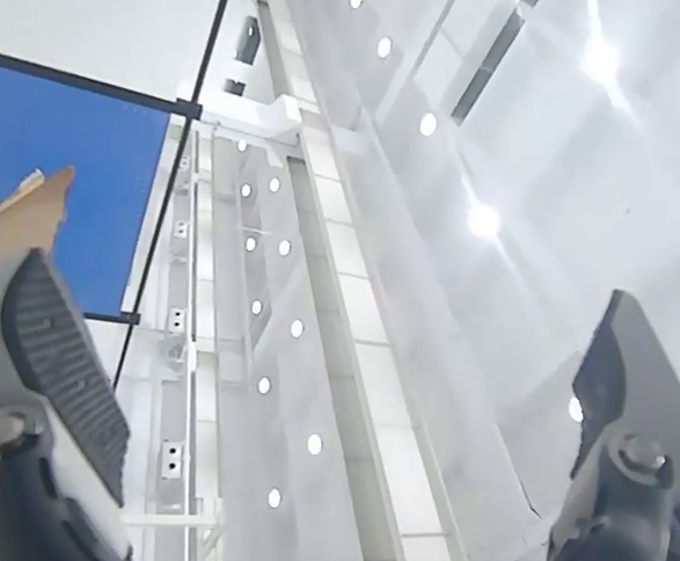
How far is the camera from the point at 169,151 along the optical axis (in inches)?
105.68

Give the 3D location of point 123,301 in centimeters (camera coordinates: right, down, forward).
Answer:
(-128.1, 12.6, 325.0)

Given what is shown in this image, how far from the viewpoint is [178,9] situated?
2091mm

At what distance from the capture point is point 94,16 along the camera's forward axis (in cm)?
206.6

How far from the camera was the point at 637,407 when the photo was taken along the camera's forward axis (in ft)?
0.301

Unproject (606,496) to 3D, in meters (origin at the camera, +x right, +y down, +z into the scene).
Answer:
(0.037, 0.030, 0.077)

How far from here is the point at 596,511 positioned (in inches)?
3.04

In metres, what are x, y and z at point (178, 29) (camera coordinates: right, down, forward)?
(-0.639, -0.999, 2.148)

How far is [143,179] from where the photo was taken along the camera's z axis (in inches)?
103.80

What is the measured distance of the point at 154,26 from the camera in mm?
2121

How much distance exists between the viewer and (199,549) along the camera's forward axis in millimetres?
5904

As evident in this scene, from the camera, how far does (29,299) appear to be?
9.2 centimetres
